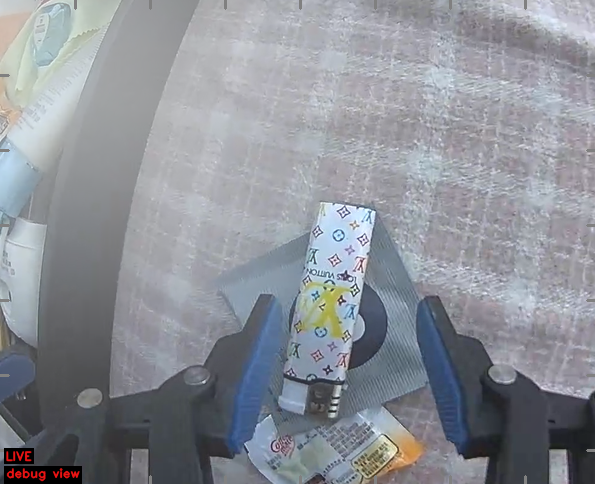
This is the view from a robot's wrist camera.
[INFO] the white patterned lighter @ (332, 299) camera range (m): 0.129
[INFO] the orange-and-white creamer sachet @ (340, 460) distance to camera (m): 0.135
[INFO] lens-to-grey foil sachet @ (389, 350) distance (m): 0.129
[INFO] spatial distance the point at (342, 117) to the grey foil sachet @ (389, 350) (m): 0.093
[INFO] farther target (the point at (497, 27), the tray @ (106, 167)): tray @ (106, 167)
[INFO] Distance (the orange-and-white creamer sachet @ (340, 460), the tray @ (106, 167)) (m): 0.169
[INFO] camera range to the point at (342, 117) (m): 0.146
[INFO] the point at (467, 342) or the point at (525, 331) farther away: point at (525, 331)
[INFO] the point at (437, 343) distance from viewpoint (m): 0.091
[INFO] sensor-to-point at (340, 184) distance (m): 0.144
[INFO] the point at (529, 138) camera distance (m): 0.120
